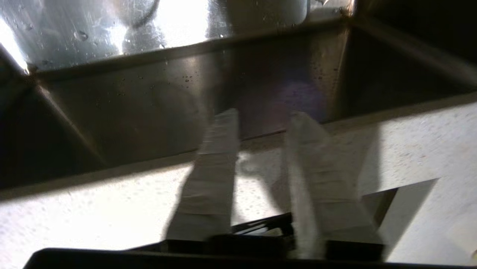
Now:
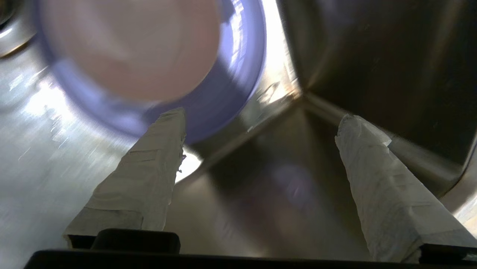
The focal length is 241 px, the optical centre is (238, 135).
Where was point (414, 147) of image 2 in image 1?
[445, 57]
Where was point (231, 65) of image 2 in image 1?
out of view
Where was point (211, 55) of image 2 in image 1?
out of view
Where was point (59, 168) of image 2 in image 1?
out of view
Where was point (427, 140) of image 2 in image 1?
[462, 46]
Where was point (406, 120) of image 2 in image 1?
[449, 26]
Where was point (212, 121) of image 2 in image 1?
out of view
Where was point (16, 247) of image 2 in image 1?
[68, 19]
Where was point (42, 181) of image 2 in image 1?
out of view
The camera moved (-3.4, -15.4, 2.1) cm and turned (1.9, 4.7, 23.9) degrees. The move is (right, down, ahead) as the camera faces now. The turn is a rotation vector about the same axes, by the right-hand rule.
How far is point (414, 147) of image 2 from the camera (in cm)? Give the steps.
Match in image 1: (445, 57)
Lens distortion: small
Corrected for the turn = (445, 57) rotated by (-1.9, -4.7, -23.9) degrees = (368, 2)
Parallax in y = 2 - 147 = -145 px
Pixels from centre = 2 - 135 = -133 px
Depth = (focal length · move down - pixels from centre · move ahead) / parallax = (241 · (-15.4) - (-133) · 2.1) / (-145) = (-3711.4 - (-279.3)) / (-145) = -3432.1 / (-145) = 23.7 cm
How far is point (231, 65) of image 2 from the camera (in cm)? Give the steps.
Match in image 1: out of view, so can't triangulate
Estimated depth ≈ 26.4 cm
